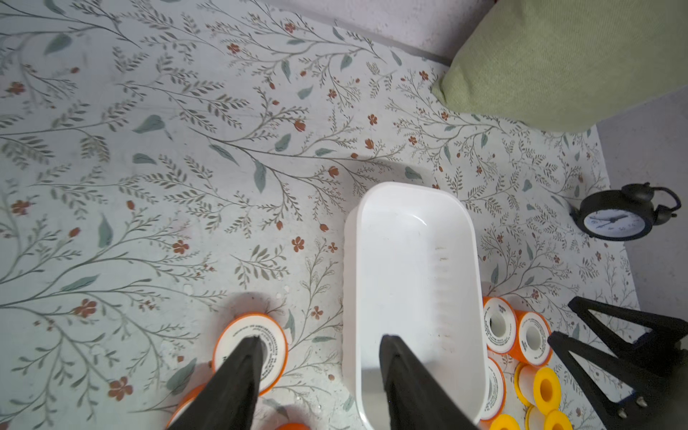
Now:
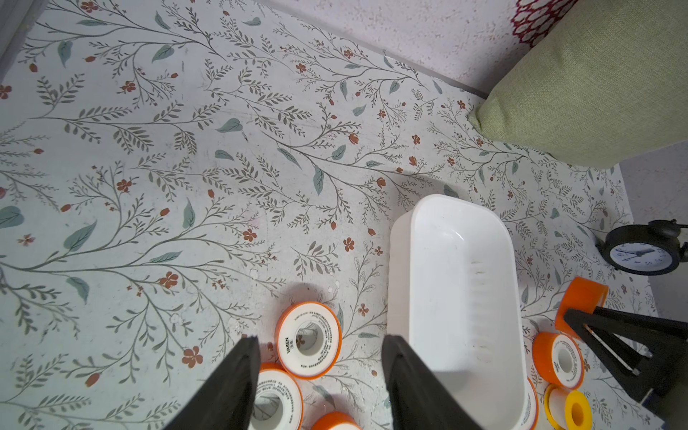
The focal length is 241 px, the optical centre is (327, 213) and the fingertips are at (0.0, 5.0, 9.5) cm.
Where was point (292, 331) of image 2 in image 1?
[230, 349]
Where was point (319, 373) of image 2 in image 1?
[266, 387]
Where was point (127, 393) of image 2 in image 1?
out of view
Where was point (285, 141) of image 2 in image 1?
[218, 136]
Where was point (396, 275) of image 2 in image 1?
[348, 273]
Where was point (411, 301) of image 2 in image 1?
[359, 303]
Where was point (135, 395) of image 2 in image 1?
out of view
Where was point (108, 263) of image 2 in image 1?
[8, 298]
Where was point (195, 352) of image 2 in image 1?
[124, 382]
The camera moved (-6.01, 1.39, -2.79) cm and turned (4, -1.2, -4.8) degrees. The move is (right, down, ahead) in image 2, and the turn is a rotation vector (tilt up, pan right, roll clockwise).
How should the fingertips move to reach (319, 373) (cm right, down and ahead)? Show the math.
Same point in image 1: (266, 387)
Lens distortion: small
Without the rotation = (266, 387) rotated by (-4, 1.2, 4.8) degrees = (252, 407)
Parallax in x = 252 - 319 = -67 px
Pixels from centre = 252 - 327 = -75 px
Depth = (focal length × move right - pixels from centre × move ahead) / parallax = (241 × (-6.01) - (-75) × (-2.79)) / (-67) = (-1448.41 - 209.25) / (-67) = -1657.66 / (-67) = 24.7 cm
Right of the camera ≈ -0.9 cm
Down from the camera ≈ 15.4 cm
Offset = (right, down, depth) - fingertips = (-0.9, 15.4, 24.7) - (0.0, 5.0, 9.5) = (-0.9, 10.4, 15.2) cm
Would closing now pinch that exact spot? no
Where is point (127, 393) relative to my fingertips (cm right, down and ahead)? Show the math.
Same point in image 1: out of view, so can't triangulate
Estimated depth ≈ 21.6 cm
Right of the camera ≈ -17.9 cm
Down from the camera ≈ 15.3 cm
Offset = (right, down, depth) - fingertips = (-17.9, 15.3, 21.6) - (0.0, 5.0, 9.5) = (-17.9, 10.3, 12.1) cm
Would closing now pinch that exact spot? no
